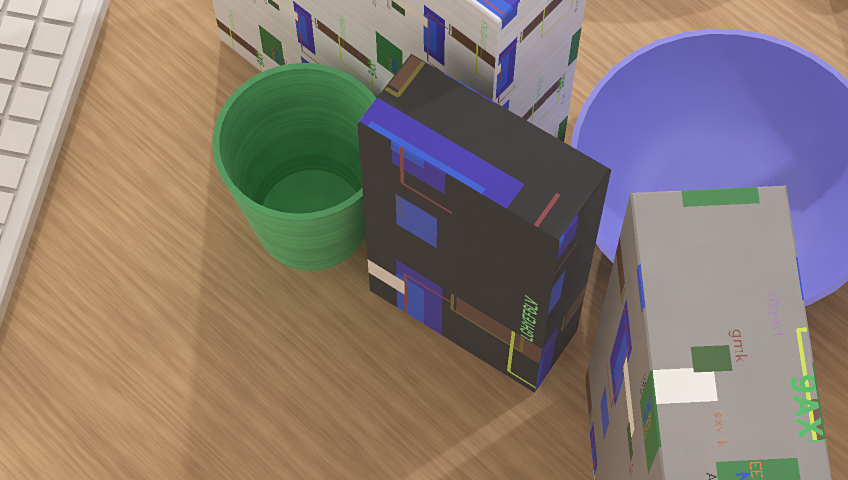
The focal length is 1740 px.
In this image, the depth of point column 77, row 25 is roughly 87.7cm.
Measured from the camera, the cup located at column 297, row 161 is 84.6cm away.
Of point column 346, row 175 and the box located at column 477, row 220, the one nearer the lens is the box located at column 477, row 220.
From the viewpoint of this photo, the bowl located at column 728, row 135 is 86.1cm away.
